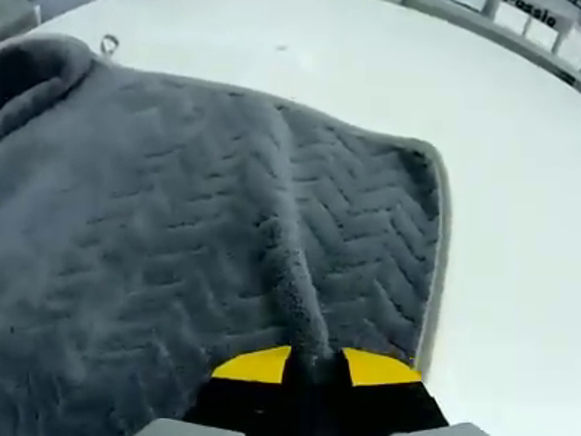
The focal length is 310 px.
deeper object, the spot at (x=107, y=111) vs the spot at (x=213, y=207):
the spot at (x=107, y=111)
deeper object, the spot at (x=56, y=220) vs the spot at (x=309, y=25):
the spot at (x=309, y=25)
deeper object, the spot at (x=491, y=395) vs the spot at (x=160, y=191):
the spot at (x=160, y=191)
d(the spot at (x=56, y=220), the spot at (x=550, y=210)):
352 mm
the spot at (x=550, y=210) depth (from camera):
193 mm
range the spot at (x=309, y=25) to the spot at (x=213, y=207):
369 mm
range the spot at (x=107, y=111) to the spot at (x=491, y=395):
311 mm
